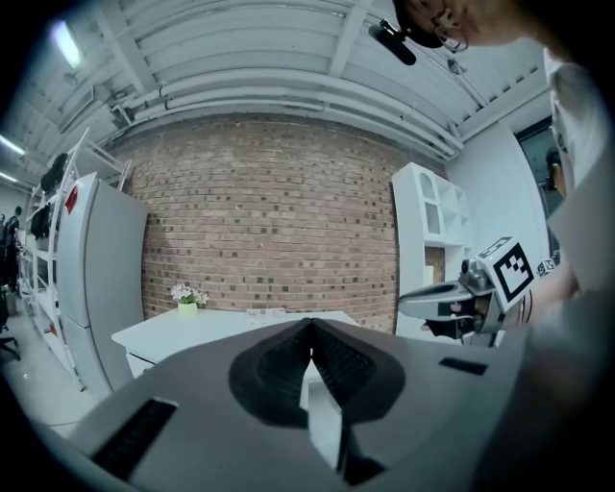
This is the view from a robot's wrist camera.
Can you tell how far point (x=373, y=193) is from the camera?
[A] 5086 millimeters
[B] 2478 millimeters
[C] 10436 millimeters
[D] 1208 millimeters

D

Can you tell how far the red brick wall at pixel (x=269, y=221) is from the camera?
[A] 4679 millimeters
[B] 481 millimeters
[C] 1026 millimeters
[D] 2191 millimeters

C

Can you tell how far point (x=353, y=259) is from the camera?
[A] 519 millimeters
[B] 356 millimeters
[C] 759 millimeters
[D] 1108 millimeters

D

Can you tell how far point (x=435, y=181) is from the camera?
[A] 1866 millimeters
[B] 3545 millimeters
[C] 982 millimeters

C

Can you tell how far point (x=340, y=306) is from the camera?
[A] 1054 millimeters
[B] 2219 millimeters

A

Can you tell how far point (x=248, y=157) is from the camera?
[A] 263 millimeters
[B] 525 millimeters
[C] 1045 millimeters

C

